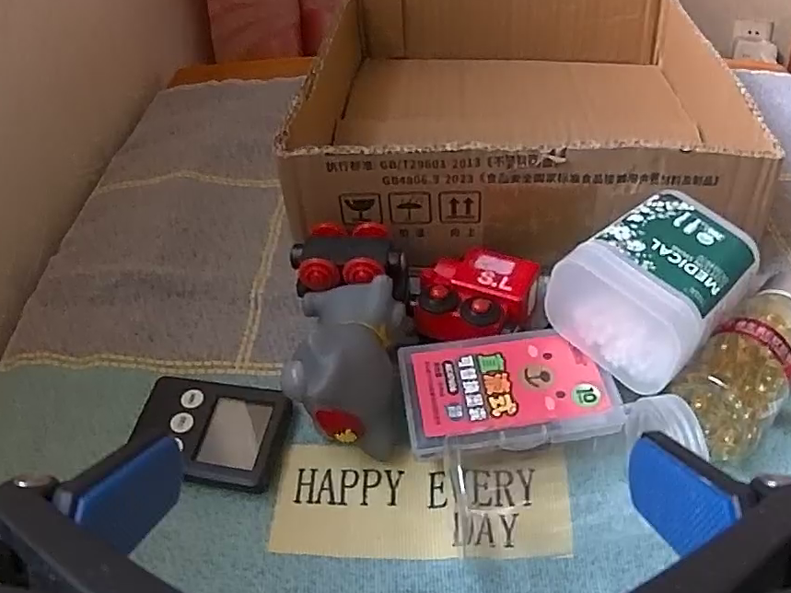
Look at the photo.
Is the green-labelled medical jar more or less of a hazard to an arm working on the left side of the view than to one on the right?
Answer: less
To check whether a tray fits between them, you run a ruler from the grey figurine toward the green-labelled medical jar. Which way in the picture does it point, left or right?
Answer: right
